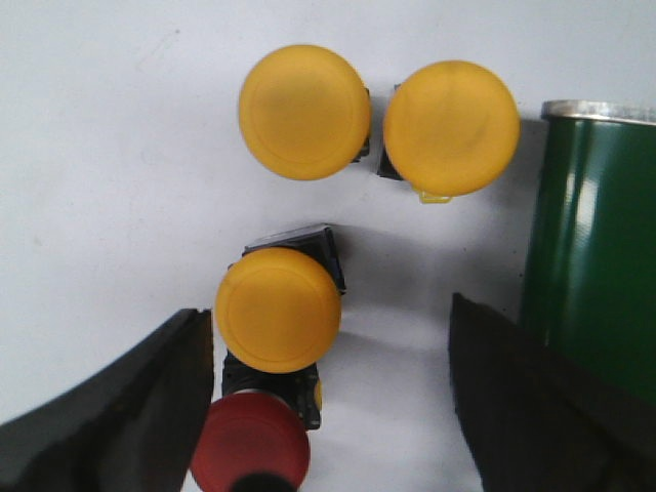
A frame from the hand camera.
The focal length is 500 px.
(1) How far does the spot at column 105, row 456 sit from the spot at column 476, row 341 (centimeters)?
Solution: 7.3 centimeters
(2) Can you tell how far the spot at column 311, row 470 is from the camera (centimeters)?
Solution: 23.7 centimeters
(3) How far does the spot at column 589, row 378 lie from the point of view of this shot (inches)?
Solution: 3.2 inches
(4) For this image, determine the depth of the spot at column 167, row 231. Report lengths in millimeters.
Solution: 227 millimeters
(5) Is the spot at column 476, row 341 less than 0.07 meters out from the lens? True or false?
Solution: false
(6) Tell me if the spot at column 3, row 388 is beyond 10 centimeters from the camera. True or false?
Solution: true
